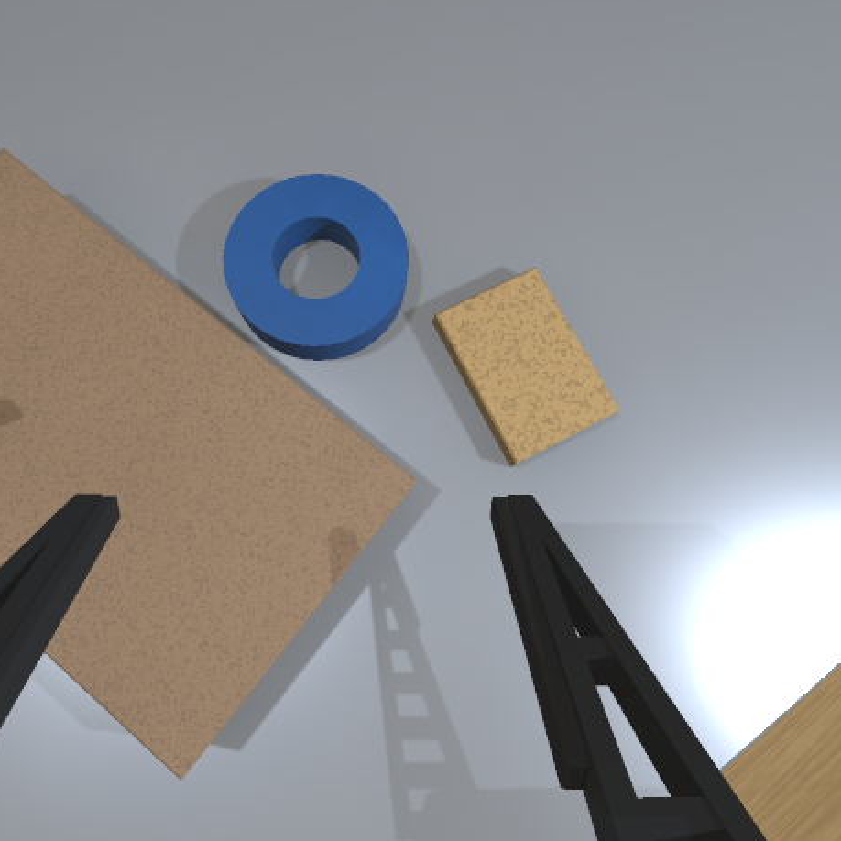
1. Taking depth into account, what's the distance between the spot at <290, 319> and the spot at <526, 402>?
8.9 cm
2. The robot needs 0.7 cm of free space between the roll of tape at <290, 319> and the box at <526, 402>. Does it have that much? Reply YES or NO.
YES
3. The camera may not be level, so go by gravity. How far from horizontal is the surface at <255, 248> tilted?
0 deg
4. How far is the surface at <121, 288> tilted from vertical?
90 deg
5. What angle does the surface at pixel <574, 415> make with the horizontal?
0 deg
